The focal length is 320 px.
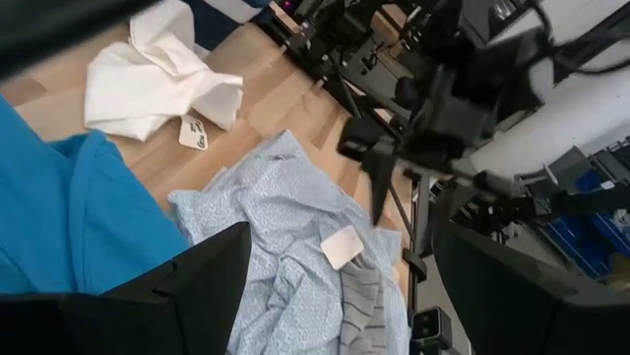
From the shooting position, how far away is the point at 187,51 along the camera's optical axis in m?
0.40

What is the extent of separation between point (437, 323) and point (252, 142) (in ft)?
1.14

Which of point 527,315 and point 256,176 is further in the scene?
point 256,176

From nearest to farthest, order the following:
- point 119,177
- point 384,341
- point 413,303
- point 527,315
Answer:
point 527,315, point 119,177, point 384,341, point 413,303

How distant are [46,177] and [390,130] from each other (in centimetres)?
69.0

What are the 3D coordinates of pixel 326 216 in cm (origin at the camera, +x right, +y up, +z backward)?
(1.2, -4.5, -40.5)

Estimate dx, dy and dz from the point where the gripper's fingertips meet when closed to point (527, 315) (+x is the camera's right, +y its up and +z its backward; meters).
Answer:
(0.034, -0.009, 0.043)

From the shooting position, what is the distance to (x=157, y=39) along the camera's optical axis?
0.38m

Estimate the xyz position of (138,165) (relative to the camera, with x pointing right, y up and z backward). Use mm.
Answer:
(-181, 16, -321)

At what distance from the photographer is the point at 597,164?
3.53 metres

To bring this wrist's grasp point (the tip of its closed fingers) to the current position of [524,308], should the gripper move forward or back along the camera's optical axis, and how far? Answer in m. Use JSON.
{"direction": "back", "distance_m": 0.042}

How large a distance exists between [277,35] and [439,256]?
0.70 m

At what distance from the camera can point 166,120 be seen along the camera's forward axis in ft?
1.21

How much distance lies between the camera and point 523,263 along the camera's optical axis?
0.241 ft

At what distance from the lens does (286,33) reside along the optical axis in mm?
718

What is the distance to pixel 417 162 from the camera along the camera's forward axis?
1.122 ft

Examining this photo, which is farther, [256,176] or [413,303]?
[413,303]

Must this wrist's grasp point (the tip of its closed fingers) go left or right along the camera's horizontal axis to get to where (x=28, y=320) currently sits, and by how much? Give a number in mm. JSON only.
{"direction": "left", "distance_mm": 42}

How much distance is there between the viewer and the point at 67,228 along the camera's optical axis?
8.67 inches

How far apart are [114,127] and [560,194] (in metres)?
0.85

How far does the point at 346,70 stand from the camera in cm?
71.1

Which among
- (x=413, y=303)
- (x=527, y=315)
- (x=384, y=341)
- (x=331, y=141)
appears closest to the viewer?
(x=527, y=315)

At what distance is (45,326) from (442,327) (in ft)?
1.48

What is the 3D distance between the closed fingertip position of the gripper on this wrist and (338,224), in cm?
30.2

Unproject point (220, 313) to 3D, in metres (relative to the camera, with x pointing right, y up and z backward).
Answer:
(-0.024, -0.033, -0.080)

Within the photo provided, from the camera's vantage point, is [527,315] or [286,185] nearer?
[527,315]

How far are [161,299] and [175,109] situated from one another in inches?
13.64
